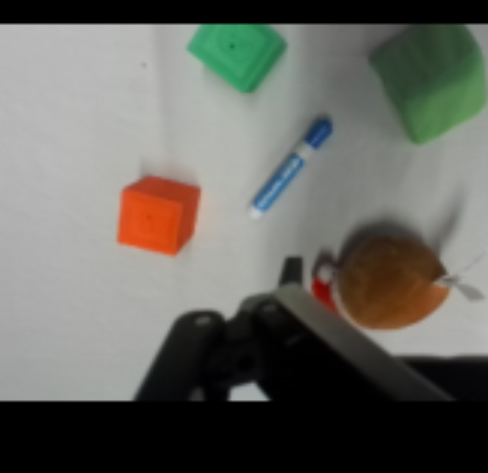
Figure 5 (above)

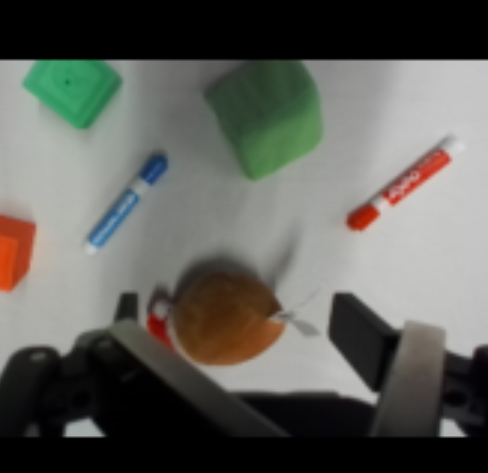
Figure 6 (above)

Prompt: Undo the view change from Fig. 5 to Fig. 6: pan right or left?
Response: left

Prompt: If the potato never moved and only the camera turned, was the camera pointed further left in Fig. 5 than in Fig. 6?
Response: yes

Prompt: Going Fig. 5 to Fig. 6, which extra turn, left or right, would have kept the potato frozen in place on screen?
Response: left

